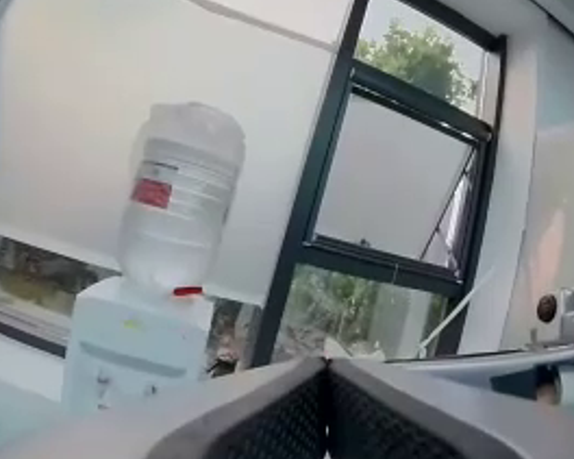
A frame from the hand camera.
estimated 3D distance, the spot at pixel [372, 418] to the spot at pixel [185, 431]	0.05 m
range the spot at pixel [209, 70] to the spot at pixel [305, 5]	0.56 m
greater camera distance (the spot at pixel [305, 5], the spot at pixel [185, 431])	The spot at pixel [305, 5]
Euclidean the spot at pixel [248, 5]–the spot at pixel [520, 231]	1.59 m
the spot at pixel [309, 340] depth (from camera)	1.52 m
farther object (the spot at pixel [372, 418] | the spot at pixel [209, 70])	The spot at pixel [209, 70]
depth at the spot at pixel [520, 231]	1.22 m
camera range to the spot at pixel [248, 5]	1.30 m
